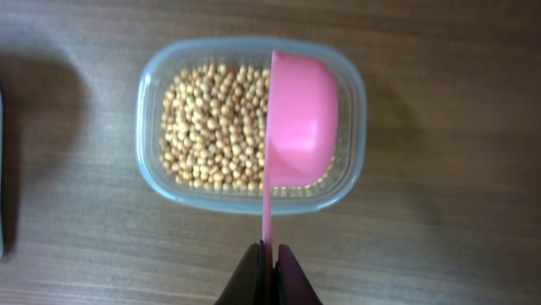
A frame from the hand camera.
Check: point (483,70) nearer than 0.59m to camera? yes
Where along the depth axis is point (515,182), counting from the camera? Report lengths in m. 0.264
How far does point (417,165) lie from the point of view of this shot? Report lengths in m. 0.267
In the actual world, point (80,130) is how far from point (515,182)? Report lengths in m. 0.416
